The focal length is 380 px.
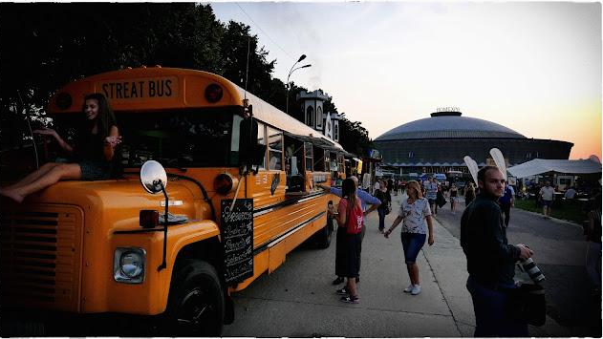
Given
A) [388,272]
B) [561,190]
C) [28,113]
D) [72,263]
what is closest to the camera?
[72,263]

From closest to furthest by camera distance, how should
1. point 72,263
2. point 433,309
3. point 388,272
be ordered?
1. point 72,263
2. point 433,309
3. point 388,272

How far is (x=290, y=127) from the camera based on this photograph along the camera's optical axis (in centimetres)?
579

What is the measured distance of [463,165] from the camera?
7913cm

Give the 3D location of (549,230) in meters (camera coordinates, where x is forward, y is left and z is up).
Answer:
(11.92, -7.85, -1.93)

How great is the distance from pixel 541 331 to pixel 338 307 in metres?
2.19

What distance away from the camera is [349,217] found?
4916mm

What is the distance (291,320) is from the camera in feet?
13.8

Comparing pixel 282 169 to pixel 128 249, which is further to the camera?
pixel 282 169

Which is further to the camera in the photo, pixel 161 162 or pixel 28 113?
pixel 161 162

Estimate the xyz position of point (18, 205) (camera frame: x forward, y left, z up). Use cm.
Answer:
(234, 176, -23)

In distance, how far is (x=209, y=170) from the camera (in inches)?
140

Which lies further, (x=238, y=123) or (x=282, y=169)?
(x=282, y=169)

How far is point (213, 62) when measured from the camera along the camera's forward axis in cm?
1226

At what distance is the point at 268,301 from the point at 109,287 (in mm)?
2796

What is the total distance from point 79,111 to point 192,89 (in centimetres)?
127

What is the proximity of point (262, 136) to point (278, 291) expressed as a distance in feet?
7.39

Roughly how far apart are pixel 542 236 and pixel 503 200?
153 cm

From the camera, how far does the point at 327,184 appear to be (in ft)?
27.9

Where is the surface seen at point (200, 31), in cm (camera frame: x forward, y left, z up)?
(1170, 315, 431)

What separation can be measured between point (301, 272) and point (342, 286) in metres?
0.94

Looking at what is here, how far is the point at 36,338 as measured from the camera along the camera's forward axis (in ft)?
7.22

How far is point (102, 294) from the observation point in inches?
90.7
